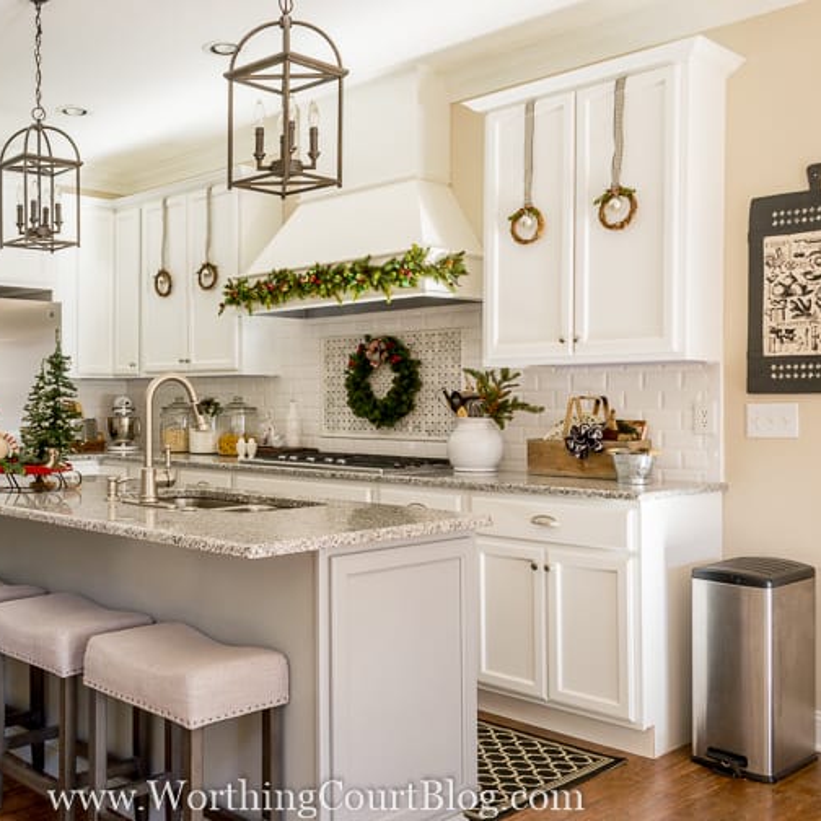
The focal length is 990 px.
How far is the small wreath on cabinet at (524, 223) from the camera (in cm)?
397.9
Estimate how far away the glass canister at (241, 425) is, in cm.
589.8
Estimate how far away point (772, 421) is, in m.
3.648
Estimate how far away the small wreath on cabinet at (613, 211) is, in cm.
367.8
